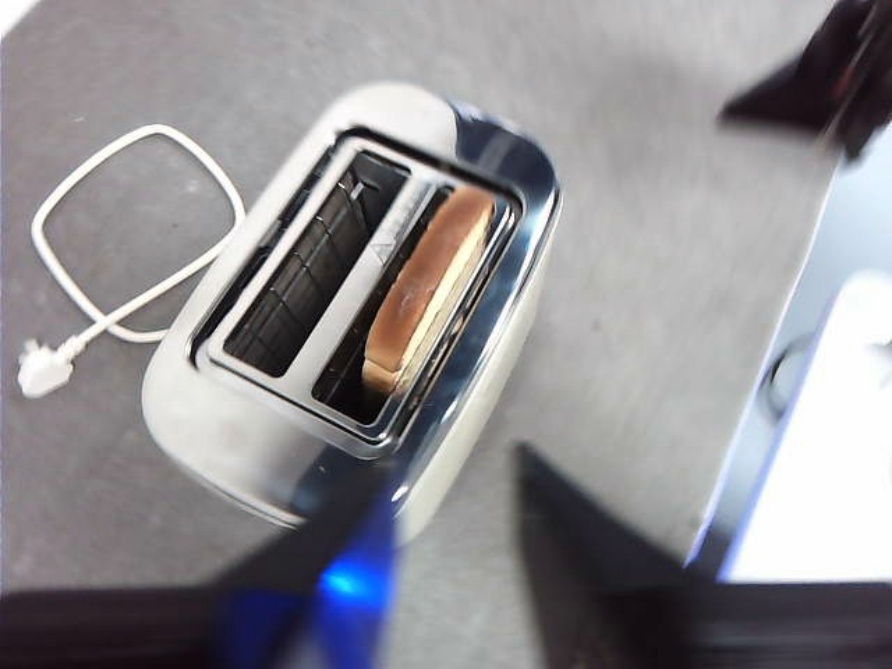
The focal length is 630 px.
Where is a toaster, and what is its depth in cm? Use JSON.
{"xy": [258, 403], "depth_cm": 32.0}
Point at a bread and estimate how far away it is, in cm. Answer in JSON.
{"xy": [435, 275], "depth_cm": 31.9}
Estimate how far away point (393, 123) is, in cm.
37.8
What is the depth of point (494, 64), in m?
0.627
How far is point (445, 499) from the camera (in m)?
0.476
